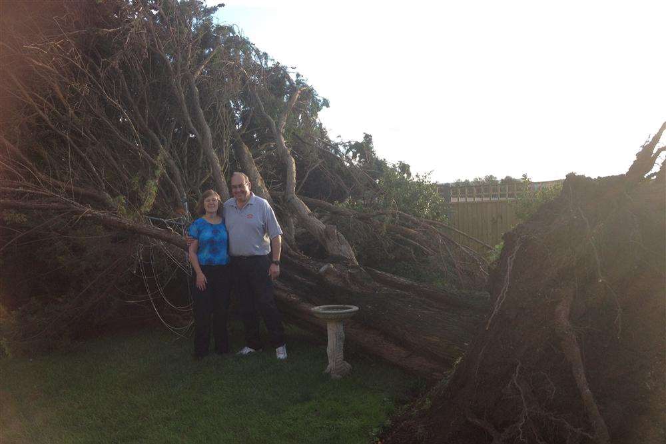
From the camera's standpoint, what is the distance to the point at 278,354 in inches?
207

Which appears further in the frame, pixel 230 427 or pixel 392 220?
pixel 392 220

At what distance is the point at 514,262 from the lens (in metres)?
3.34

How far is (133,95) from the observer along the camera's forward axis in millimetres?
7664

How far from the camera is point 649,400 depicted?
265 centimetres

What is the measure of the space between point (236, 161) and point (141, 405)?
4983mm

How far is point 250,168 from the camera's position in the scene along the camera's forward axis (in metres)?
8.09

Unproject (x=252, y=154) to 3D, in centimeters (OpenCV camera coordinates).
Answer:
(-143, -119, 905)

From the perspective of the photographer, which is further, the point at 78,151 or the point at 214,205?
the point at 78,151

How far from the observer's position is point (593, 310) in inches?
117

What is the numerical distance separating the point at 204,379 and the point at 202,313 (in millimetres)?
778

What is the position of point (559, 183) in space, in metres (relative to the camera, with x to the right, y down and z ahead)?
(3.49, -0.59, 7.89)

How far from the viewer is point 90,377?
536cm

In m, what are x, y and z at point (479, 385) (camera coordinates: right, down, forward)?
(0.87, 0.97, 3.04)

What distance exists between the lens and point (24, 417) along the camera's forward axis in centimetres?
447

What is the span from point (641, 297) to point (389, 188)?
5728 millimetres

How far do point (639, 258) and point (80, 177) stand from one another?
680 cm

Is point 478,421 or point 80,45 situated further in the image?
point 80,45

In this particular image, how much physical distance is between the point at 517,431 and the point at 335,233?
163 inches

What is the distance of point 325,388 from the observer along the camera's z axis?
443cm

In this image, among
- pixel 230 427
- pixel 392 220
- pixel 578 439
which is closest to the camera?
pixel 578 439

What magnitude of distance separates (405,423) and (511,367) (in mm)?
912

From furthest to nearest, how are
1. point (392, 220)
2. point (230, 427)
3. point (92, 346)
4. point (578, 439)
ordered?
point (392, 220) → point (92, 346) → point (230, 427) → point (578, 439)
